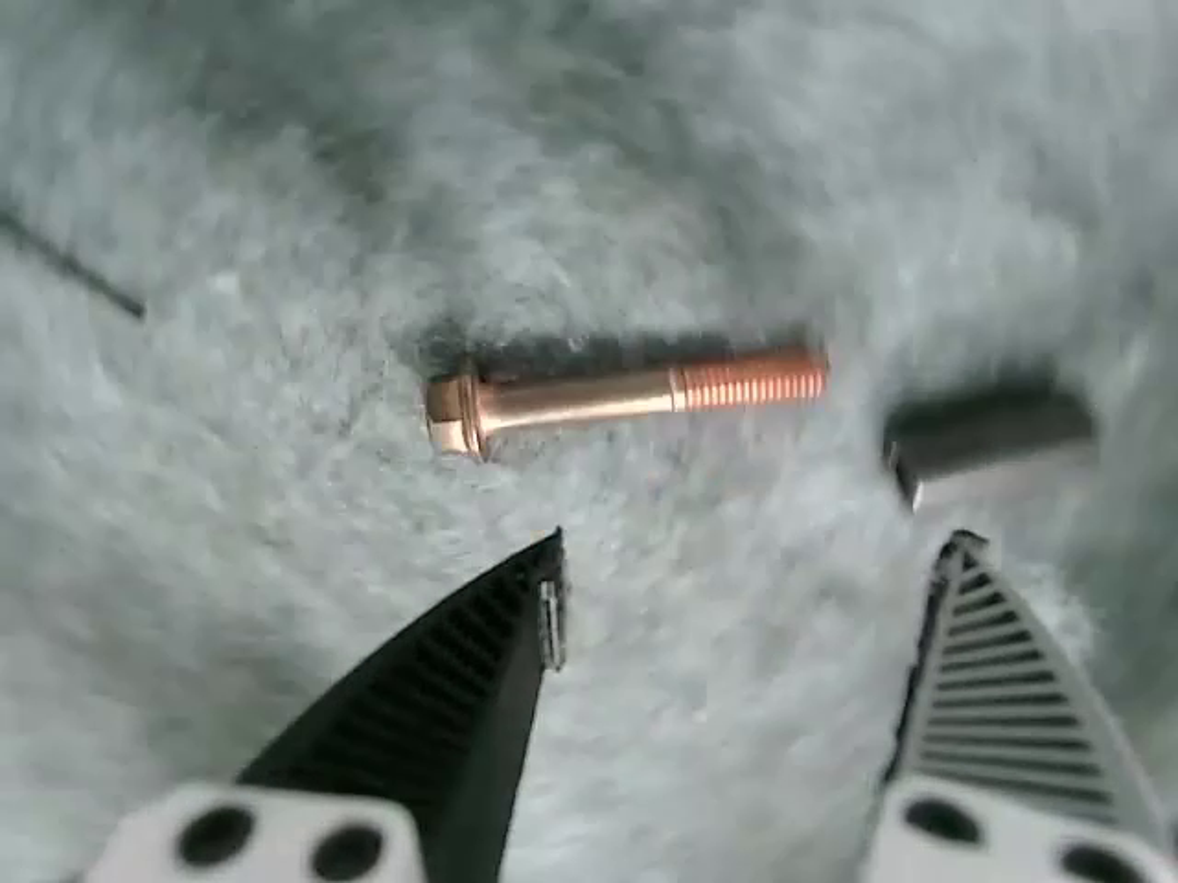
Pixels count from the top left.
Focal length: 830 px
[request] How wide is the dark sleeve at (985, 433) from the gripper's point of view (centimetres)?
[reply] 1.9 cm.
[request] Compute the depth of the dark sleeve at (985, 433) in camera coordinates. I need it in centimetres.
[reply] 15.2 cm.
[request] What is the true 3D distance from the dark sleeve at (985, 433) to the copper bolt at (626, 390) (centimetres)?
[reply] 6.6 cm.
